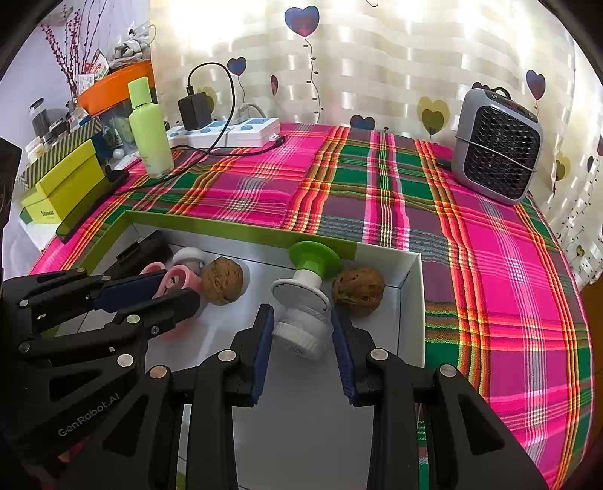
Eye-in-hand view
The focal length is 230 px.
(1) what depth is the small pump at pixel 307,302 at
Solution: 0.115 m
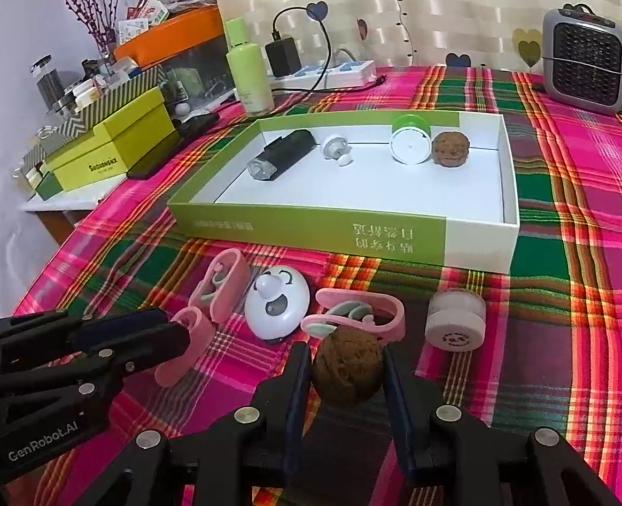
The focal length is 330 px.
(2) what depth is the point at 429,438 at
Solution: 0.067 m
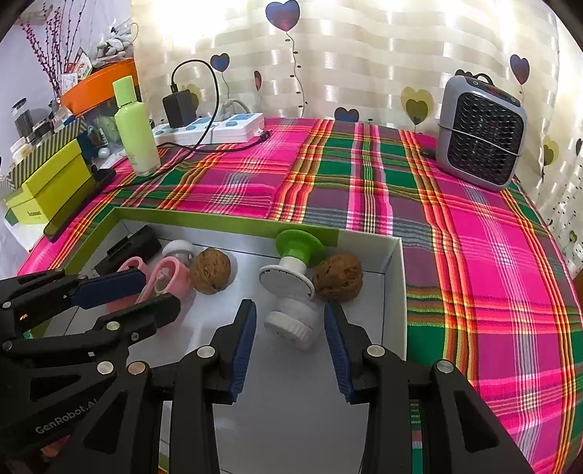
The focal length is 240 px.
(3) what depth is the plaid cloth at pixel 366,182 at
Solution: 0.232 m
